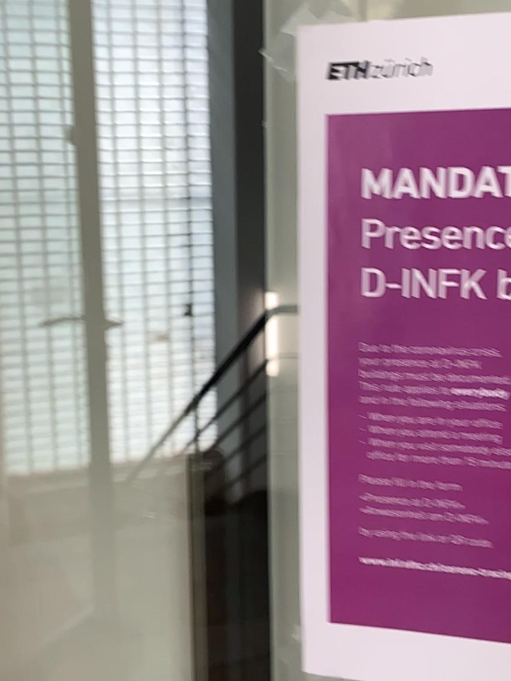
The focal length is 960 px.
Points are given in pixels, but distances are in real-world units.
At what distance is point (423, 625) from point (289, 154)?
1.78 feet

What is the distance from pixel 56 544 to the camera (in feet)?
4.61

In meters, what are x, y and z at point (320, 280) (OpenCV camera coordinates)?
(0.03, -0.03, 0.44)

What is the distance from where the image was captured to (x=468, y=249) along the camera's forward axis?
0.40 m

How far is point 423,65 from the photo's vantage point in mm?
389

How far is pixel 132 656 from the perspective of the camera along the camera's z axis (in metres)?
1.27

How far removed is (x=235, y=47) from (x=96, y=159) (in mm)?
359

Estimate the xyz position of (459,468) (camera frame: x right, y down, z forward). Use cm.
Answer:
(9, 6, 42)

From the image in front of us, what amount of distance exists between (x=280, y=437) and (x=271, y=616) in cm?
20

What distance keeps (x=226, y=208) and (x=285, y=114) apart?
10cm

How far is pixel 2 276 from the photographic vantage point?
1423mm

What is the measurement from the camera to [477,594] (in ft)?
1.42

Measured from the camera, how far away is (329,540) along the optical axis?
0.45 meters

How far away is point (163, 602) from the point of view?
1187mm

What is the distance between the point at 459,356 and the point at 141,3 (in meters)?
0.77

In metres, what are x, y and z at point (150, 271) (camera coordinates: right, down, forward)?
(-0.12, -0.08, 1.09)

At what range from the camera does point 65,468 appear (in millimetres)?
1350
